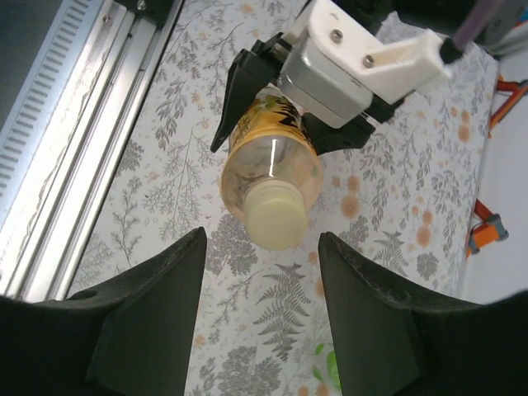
**the pale yellow cap at [274, 202], width**
2.8 cm

**From where this photo was taken, how far away is the pale yellow cap at [274, 202]?**
14.8 cm

